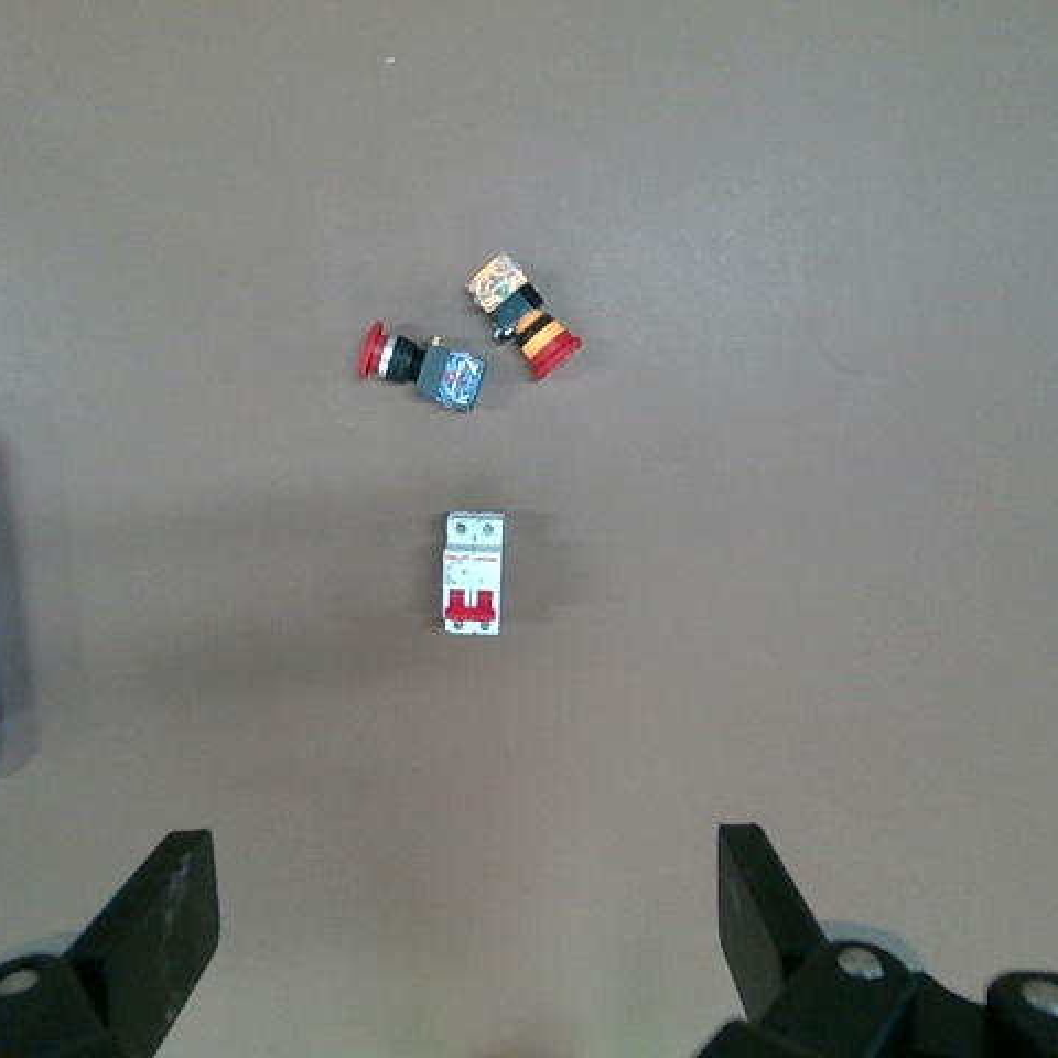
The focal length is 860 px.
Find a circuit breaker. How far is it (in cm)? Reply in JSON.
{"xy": [474, 574], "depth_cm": 52.9}
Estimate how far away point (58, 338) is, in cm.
56.3
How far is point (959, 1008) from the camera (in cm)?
10.3
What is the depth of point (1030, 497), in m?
0.583
